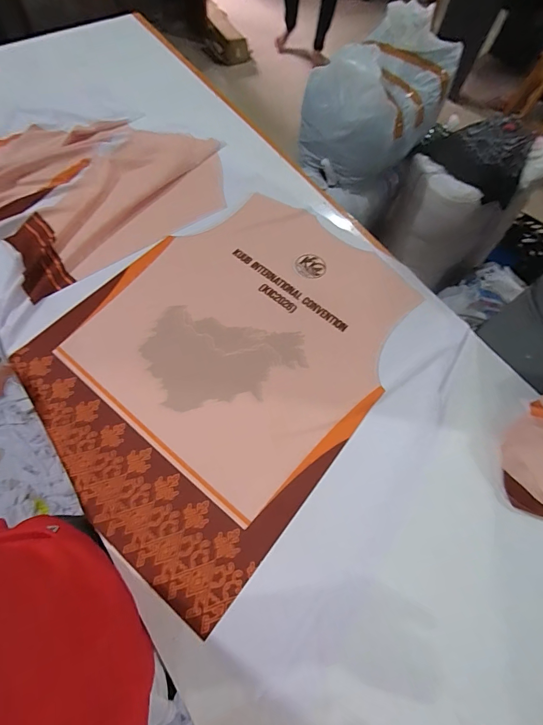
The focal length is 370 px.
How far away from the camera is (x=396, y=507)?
24.35 inches

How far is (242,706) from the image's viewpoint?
48.1 centimetres

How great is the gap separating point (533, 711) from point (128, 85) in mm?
1504

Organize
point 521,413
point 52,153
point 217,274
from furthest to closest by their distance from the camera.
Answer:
point 52,153, point 217,274, point 521,413

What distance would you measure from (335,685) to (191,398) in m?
0.472

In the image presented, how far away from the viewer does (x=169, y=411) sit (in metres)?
0.651

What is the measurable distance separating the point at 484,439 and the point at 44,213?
1028mm

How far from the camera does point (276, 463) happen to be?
62.9 cm

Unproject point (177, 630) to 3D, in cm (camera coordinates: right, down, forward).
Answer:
(-13.4, 38.0, 51.6)

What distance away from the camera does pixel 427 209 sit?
1236 millimetres

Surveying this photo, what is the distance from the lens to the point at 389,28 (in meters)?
1.058

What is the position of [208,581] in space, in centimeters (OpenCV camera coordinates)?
(-9.5, 32.8, 54.7)

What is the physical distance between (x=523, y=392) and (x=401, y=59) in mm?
949

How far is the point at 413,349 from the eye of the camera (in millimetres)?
734

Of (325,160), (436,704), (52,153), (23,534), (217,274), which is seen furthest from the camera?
(325,160)

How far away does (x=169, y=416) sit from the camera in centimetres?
64.8

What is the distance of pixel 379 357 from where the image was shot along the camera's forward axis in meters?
0.724

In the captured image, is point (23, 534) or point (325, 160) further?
point (325, 160)

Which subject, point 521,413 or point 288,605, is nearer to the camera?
point 288,605

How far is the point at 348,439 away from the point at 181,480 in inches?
11.71

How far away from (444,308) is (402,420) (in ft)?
0.896

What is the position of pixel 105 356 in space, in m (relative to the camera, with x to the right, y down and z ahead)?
(-0.315, -0.011, 0.687)

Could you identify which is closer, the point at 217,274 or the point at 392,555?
the point at 392,555
